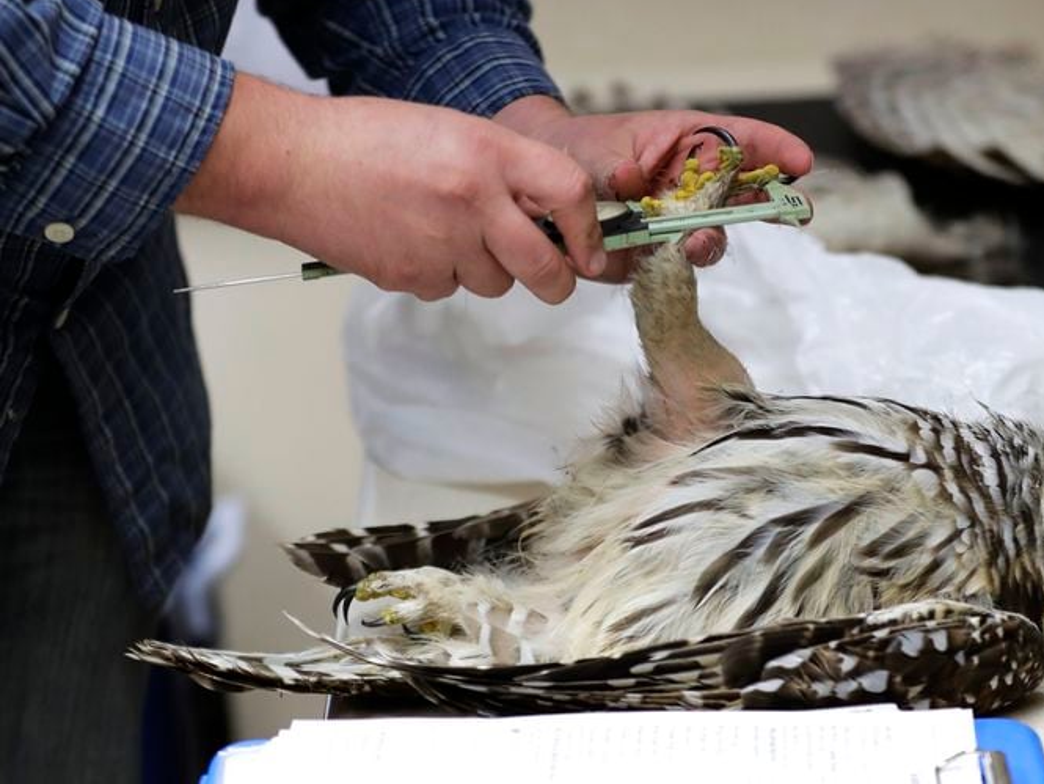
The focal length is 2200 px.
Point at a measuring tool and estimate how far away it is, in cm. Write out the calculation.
Location: (617, 228)
Edge pixels: (179, 289), (810, 205)
Apparent size = sqrt((810 - 179)^2 + (289 - 205)^2) = 637 px
True size: about 24.0 cm
Depth = focal length * true size / apparent size = 2200 * 24.0 / 637 = 82.9 cm
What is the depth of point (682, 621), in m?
0.826
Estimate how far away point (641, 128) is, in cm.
91.4
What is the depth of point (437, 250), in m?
0.782
